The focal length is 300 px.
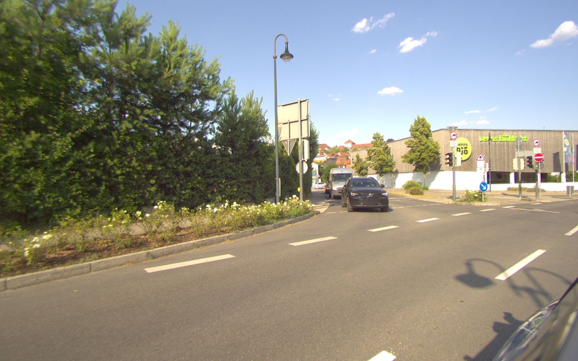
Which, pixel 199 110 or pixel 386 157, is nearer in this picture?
pixel 199 110

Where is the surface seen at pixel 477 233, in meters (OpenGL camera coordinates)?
(5.19, -1.41, -8.40)

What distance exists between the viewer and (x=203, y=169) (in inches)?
439

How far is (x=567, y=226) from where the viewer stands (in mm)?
9841

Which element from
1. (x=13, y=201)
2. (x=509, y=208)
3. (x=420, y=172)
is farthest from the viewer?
(x=420, y=172)

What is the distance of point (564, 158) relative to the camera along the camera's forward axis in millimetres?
44561

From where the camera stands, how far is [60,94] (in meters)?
8.31

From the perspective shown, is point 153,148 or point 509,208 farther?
point 509,208

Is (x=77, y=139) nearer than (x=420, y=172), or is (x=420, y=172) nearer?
(x=77, y=139)

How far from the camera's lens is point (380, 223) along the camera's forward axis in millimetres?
10250

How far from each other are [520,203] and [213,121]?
1903 cm

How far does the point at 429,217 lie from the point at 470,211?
3455 mm

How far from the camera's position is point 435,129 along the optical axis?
42752mm

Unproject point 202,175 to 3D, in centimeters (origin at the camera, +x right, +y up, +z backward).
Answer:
(-323, 17, -1126)

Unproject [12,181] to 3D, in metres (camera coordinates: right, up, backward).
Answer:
(-6.33, -0.03, -6.85)

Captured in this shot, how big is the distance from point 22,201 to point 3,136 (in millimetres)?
1446

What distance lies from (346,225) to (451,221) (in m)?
4.00

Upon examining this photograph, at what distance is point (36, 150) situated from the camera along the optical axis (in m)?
7.07

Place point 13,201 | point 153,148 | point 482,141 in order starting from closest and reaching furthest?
point 13,201 → point 153,148 → point 482,141

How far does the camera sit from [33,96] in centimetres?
744

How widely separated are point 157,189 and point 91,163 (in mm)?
2439

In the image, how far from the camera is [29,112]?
705 cm

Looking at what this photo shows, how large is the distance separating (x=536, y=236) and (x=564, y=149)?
50146mm
